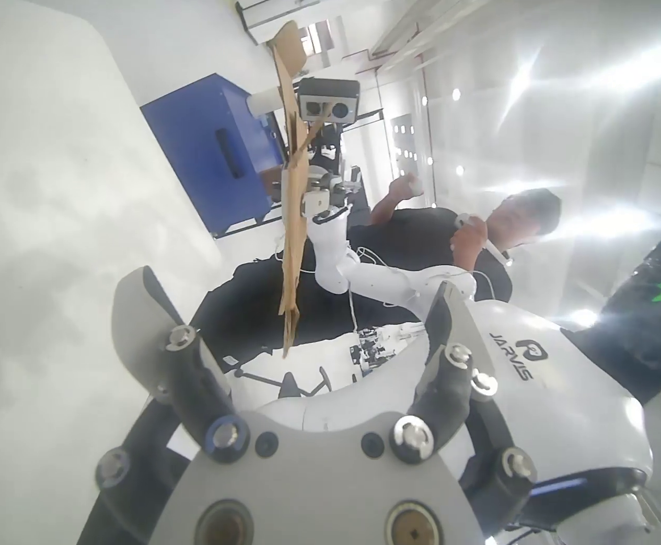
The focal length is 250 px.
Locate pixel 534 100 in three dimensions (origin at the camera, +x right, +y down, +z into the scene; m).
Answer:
(3.178, -2.671, 3.678)

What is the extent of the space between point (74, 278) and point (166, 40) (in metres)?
2.846

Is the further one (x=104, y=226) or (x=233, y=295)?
(x=233, y=295)

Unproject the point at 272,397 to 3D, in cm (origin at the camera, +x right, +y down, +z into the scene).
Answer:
(-53.2, 115.0, 225.6)

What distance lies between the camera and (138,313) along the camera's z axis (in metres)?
0.081

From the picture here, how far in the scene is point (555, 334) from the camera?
1.091 ft

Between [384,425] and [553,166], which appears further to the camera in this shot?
[553,166]

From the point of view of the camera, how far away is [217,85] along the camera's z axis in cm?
65.0

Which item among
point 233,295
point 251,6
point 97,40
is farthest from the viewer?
point 251,6

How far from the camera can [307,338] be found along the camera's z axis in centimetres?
91.9

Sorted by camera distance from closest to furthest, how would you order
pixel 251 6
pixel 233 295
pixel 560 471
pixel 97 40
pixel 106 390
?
pixel 560 471 < pixel 106 390 < pixel 97 40 < pixel 233 295 < pixel 251 6

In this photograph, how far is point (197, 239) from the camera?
0.626 metres

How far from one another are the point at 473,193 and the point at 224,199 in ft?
20.350

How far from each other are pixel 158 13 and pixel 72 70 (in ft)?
8.838

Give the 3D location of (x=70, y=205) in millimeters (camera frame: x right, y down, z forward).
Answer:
(-375, -96, 325)

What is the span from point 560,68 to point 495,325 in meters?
4.985

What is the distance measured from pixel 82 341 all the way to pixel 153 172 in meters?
0.387

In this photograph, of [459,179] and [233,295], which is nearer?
[233,295]

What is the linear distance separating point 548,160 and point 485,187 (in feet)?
4.765

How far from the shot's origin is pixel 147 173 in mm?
502

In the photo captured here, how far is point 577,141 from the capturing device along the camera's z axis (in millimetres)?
3310

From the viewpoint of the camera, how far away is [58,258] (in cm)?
29.5

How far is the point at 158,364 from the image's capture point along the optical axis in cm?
7.5
